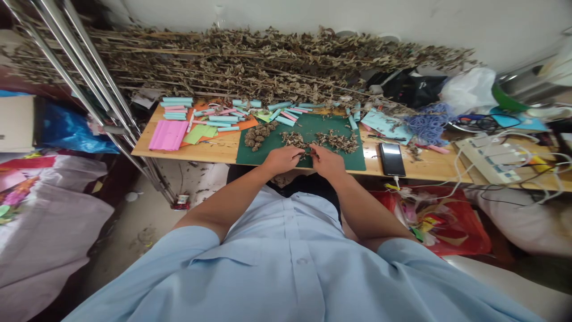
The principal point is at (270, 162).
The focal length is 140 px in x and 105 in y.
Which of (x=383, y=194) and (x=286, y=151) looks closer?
(x=286, y=151)

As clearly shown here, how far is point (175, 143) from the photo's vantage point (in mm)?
456

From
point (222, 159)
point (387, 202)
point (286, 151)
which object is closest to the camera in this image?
point (286, 151)

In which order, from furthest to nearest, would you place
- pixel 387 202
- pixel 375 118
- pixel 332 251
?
pixel 387 202 → pixel 375 118 → pixel 332 251

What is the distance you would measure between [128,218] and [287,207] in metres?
1.289

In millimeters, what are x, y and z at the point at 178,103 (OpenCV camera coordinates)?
(-334, -287, 518)

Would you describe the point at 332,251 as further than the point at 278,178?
No

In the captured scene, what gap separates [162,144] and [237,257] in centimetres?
46.7

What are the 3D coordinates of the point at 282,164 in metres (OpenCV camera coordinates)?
(0.034, 0.007, 0.402)

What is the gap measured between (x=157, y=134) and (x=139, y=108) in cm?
26.0

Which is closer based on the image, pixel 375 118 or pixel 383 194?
pixel 375 118

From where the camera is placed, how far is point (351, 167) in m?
0.501

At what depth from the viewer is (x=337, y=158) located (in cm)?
41.8

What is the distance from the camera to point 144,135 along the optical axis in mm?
488

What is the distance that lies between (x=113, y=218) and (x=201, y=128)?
1242mm

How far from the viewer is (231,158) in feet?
1.557

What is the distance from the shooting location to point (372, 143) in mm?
538

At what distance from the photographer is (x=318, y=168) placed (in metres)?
0.428

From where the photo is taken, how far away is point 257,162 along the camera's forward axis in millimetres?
476

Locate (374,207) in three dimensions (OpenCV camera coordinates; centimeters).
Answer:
(25.4, 14.5, 34.5)

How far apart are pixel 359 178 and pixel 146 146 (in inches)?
58.33

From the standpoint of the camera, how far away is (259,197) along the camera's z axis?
1.633 ft

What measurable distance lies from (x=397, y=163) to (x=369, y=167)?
0.342 ft
